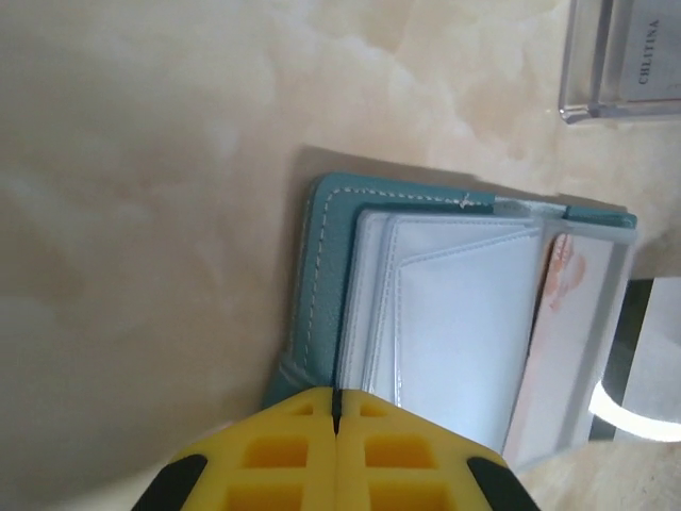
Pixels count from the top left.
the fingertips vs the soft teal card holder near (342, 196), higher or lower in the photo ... lower
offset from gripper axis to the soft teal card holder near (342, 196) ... right by 1 millimeter, then up by 44 millimeters
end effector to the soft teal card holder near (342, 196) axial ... 18 millimeters
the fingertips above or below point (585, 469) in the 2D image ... above
